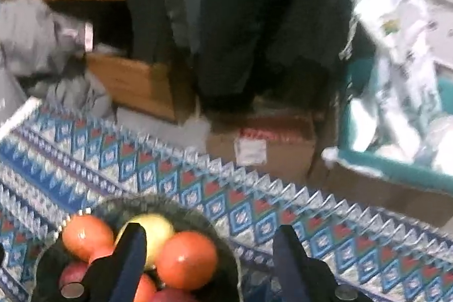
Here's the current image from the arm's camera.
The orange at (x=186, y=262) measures 6cm across.
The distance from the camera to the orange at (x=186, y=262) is 30cm.
